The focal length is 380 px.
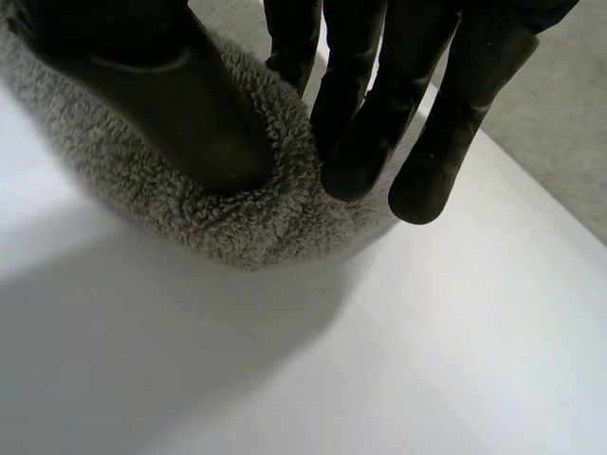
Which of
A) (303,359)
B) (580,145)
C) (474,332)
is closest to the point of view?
(303,359)

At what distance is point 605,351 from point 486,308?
0.156 m

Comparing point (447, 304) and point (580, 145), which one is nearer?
point (447, 304)

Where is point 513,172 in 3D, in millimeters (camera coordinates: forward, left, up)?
(545, -313, 76)

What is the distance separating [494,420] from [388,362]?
63mm

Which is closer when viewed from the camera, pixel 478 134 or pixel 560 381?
pixel 560 381

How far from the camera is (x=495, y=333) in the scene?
209mm

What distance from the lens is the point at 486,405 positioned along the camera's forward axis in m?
0.172

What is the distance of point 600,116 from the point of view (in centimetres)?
51.8

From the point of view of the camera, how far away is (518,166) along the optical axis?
57.9cm

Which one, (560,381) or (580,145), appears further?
(580,145)

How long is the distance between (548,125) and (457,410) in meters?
0.545

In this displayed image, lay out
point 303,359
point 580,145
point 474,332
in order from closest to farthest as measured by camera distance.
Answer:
point 303,359 → point 474,332 → point 580,145

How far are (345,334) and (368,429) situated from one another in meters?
0.036

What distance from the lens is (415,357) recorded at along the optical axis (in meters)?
0.167

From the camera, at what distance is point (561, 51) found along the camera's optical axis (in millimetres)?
518

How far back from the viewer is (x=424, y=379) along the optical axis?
0.529 feet

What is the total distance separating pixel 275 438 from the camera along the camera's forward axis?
116 mm

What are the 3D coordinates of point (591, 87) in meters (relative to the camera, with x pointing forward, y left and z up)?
(0.513, -0.404, 0.190)

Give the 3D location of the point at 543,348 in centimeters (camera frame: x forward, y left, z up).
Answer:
(23.0, -15.2, -7.7)

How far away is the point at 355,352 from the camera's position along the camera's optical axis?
15.1 centimetres

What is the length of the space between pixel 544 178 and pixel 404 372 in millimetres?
554

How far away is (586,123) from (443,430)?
22.20 inches
